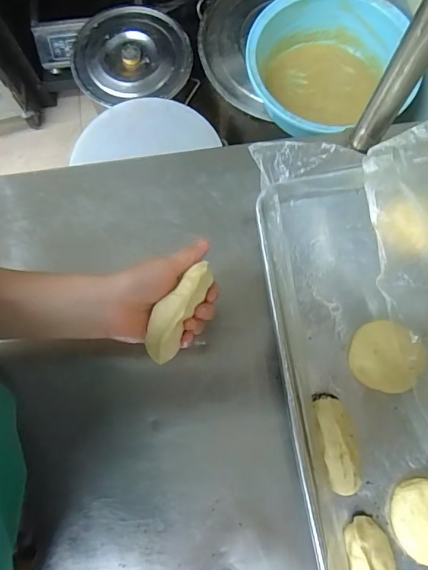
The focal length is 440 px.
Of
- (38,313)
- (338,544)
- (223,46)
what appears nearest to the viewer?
(38,313)

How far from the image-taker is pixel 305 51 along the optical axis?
1063 mm

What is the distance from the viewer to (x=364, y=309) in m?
0.56

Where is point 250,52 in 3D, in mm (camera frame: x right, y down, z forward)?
(77, -498, 910)

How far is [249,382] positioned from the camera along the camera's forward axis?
56.3 cm

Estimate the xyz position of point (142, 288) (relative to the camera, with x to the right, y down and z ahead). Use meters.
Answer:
(-0.065, 0.001, 0.403)

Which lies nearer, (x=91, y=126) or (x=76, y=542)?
(x=76, y=542)

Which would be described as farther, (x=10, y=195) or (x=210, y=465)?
(x=10, y=195)

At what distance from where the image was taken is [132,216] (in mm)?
604

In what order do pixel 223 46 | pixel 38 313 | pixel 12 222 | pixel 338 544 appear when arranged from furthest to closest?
pixel 223 46
pixel 12 222
pixel 338 544
pixel 38 313

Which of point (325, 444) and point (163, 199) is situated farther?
point (163, 199)

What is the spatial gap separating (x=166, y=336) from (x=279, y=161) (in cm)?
28.4

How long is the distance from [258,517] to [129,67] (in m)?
1.12

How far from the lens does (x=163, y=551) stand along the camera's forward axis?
0.51 m

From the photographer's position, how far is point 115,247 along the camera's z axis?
23.46 inches

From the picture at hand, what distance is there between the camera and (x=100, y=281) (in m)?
0.39

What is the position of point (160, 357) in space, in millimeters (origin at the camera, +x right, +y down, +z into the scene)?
(-49, 63, 406)

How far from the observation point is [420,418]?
1.740ft

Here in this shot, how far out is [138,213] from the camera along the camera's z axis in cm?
60.4

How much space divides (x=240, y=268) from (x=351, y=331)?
15.9 centimetres

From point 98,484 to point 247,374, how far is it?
8.41 inches

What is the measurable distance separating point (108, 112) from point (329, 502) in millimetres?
1027

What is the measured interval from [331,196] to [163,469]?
15.80 inches
